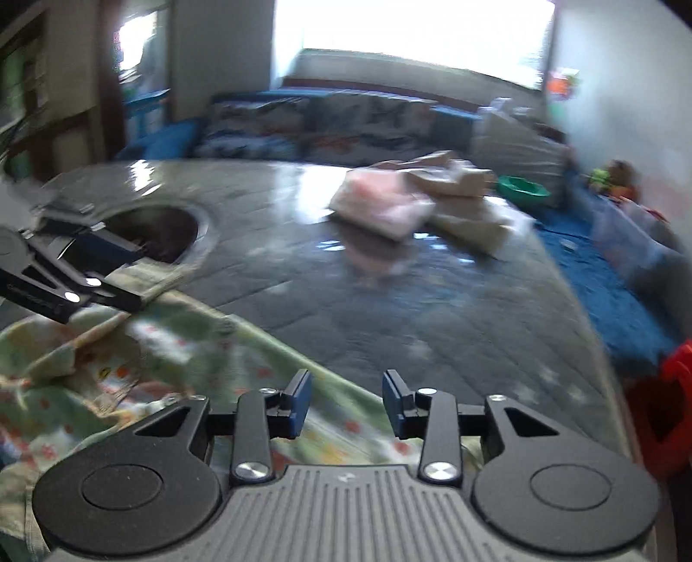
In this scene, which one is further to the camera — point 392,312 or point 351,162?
point 351,162

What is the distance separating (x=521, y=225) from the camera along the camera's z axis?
0.480 meters

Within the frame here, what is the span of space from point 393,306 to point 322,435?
150 mm

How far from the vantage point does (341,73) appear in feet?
6.778

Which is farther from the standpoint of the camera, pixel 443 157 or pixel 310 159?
pixel 310 159

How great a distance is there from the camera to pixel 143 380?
0.659ft

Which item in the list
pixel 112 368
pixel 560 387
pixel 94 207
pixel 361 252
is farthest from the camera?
pixel 94 207

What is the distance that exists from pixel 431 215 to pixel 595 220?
4.632 feet

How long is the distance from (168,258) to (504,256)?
16.91 inches

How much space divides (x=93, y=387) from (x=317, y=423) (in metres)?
0.177

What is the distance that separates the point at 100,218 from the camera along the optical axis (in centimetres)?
40.4

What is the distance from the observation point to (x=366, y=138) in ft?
5.354

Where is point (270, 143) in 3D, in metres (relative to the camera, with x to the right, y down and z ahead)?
(-0.426, -0.869, 1.611)

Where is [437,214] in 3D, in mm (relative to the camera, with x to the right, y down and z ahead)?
(128, -119, 428)

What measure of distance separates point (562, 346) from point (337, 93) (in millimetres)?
1806

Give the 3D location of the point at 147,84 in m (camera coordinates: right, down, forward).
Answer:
(-2.533, -2.732, 2.786)

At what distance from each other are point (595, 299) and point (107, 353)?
48.61 inches

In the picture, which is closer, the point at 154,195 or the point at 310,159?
the point at 154,195

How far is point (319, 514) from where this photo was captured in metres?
0.042

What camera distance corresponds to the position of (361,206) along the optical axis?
0.392m

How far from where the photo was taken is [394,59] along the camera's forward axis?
198.8cm

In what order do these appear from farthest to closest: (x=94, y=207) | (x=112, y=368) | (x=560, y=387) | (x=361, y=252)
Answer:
(x=94, y=207), (x=361, y=252), (x=560, y=387), (x=112, y=368)

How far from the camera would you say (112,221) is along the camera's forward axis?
39.6 cm
